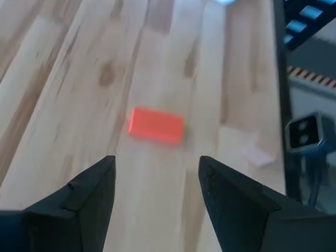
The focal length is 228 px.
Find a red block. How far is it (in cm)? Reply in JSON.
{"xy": [155, 125], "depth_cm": 25.8}
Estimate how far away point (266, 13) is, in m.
0.41
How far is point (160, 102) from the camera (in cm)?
28.8
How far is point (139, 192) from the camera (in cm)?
24.2
